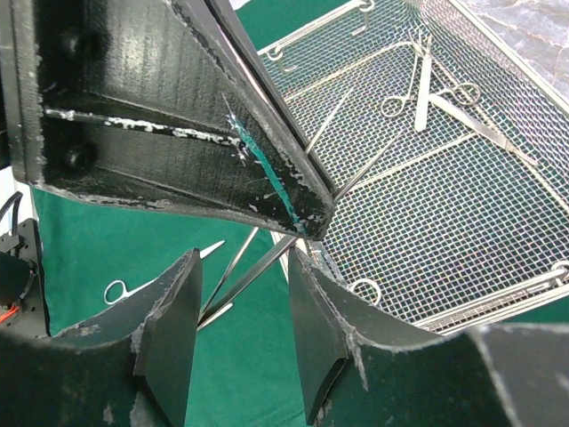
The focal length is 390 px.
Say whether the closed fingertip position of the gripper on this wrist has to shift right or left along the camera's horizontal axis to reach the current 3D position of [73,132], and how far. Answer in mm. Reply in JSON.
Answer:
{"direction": "left", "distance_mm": 42}

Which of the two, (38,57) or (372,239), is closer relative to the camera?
(38,57)

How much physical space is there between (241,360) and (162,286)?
11.32 inches

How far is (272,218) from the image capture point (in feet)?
0.372

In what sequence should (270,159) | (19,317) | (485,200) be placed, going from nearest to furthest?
(270,159) → (485,200) → (19,317)

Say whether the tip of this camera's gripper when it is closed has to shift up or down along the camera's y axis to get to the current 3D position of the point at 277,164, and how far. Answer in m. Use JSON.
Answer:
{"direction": "up", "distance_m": 0.031}

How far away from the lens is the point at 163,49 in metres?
0.092

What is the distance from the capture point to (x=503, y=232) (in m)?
0.347

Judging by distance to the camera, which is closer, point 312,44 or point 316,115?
point 316,115

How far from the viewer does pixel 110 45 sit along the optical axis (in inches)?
3.66

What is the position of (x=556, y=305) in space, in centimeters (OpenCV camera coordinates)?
(21.0, 7.1, 31.7)

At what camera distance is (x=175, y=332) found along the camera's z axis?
91 millimetres

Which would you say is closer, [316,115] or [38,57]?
[38,57]

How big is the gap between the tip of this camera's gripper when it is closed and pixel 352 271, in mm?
234

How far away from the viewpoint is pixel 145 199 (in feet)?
0.346

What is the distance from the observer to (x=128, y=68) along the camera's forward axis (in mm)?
95

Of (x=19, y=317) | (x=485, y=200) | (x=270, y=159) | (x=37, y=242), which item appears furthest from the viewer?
(x=37, y=242)

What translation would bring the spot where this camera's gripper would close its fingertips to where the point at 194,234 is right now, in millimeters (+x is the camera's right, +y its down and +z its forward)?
(-90, 7, 292)

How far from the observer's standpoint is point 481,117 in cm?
40.0

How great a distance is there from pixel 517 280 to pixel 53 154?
1.150 ft

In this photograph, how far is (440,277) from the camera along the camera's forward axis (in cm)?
34.3

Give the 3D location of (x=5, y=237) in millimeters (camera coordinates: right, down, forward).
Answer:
(-405, 34, 520)

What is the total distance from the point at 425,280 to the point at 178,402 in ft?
0.964

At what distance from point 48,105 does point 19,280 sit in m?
0.469

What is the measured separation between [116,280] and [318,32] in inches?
16.24

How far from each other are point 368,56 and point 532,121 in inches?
7.88

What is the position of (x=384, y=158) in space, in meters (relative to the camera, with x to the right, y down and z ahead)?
(0.103, -0.057, 0.411)
